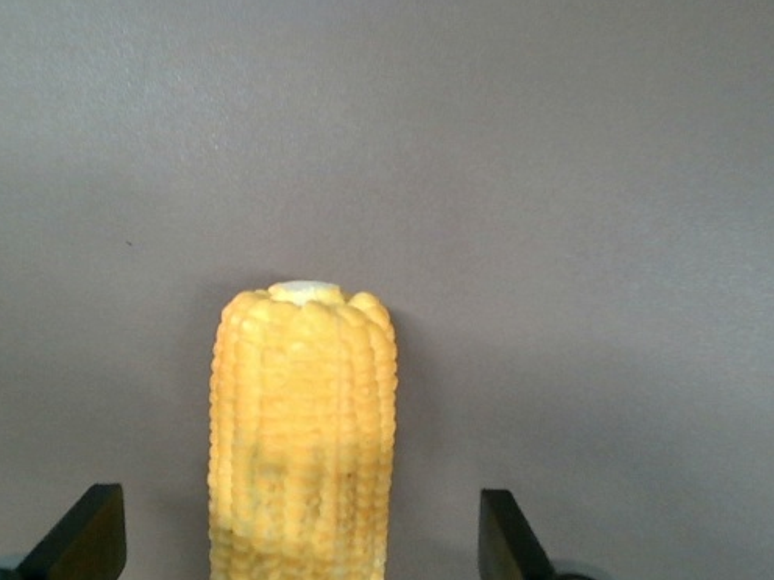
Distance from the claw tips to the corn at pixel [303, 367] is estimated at 4.0 cm.
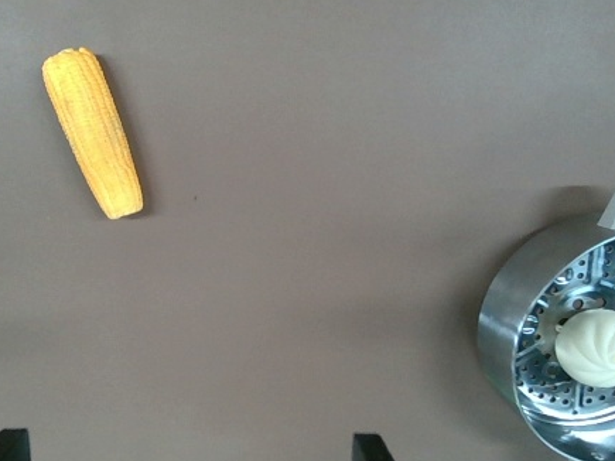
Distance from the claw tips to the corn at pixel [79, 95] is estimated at 38.3 cm.
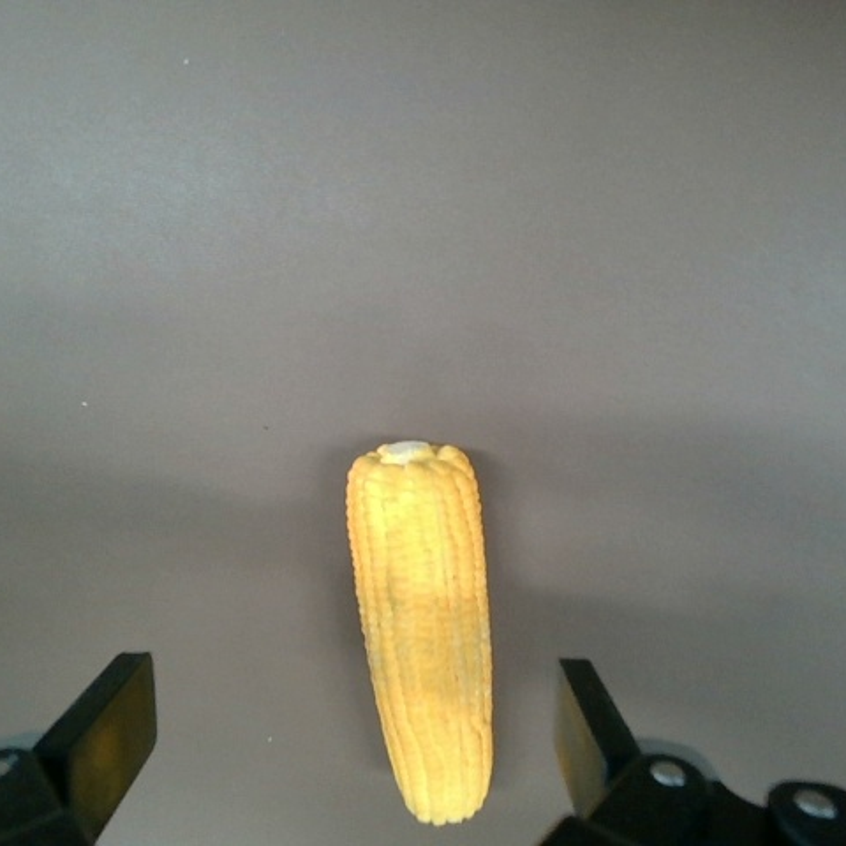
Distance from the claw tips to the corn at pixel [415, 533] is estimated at 8.7 cm.
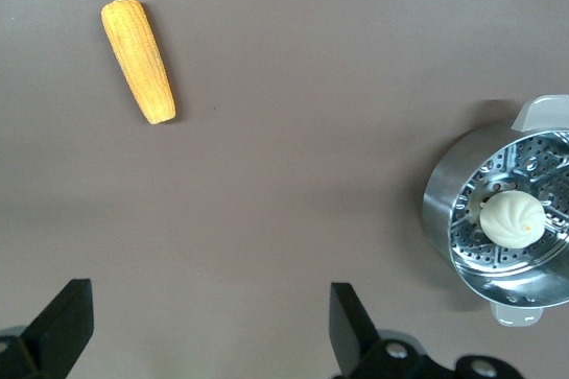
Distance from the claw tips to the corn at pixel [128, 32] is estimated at 38.3 cm.
